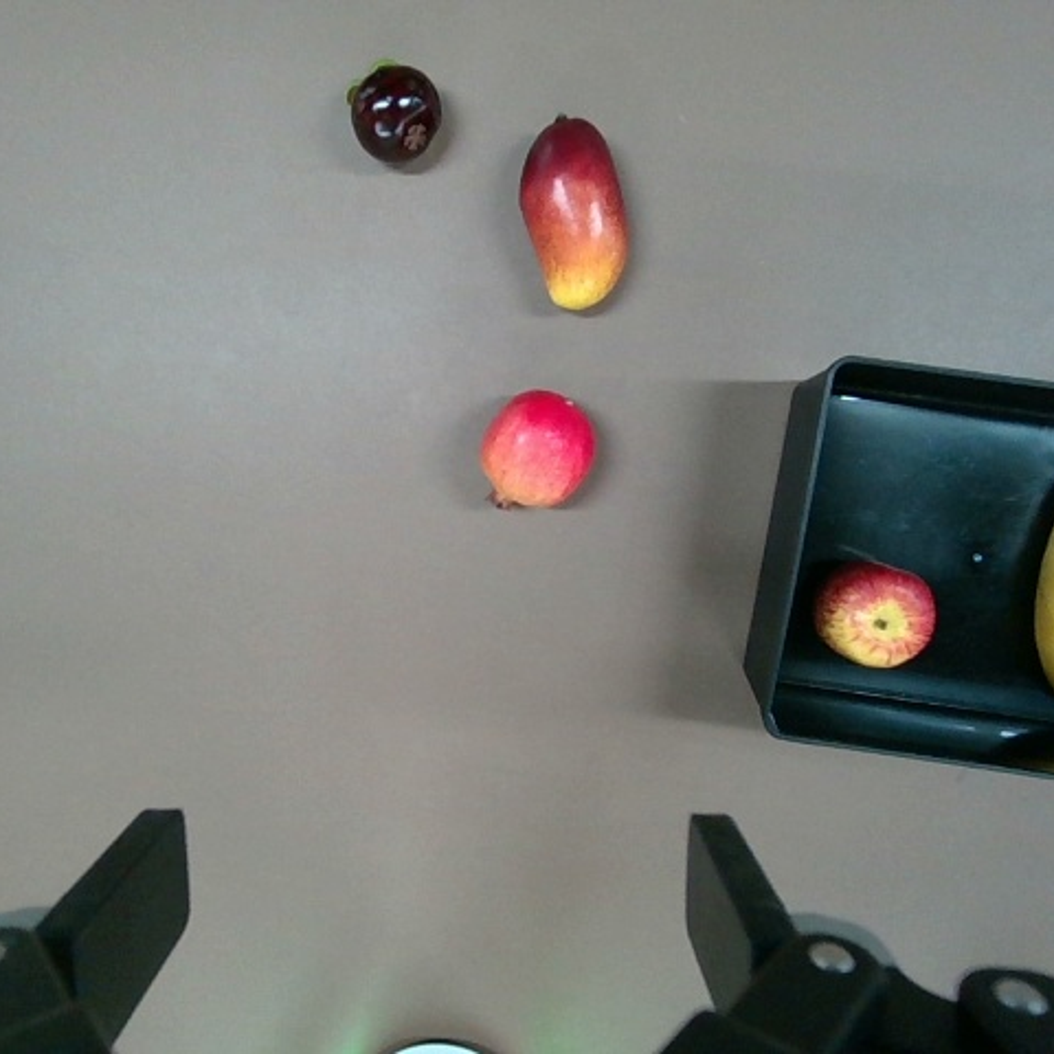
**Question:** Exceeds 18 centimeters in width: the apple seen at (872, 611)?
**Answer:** Nope.

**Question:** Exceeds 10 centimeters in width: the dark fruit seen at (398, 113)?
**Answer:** Nope.

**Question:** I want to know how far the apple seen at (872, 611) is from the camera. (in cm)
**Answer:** 55.8

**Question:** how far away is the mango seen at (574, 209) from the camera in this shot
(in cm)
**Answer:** 54.7

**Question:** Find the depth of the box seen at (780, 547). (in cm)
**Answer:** 57.1

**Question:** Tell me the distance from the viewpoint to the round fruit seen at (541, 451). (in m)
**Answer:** 0.555

